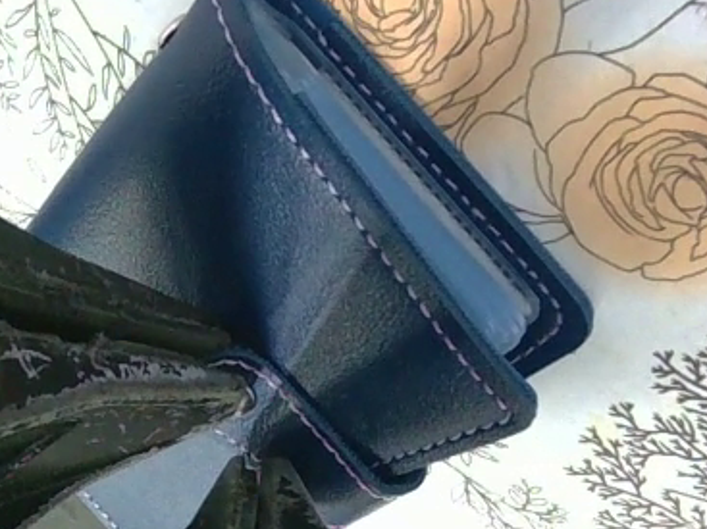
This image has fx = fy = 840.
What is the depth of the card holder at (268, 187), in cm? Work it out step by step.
Physical size ≈ 7.5 cm
Edge pixels: (140, 78), (499, 437)
Size in pixels = √((499 − 140)² + (437 − 78)²) = 508 px
Distance = focal length × physical size / size in pixels = 840 × 7.5 / 508 = 12.4 cm
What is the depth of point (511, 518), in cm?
14.7
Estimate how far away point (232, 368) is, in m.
0.14
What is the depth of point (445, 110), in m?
0.12
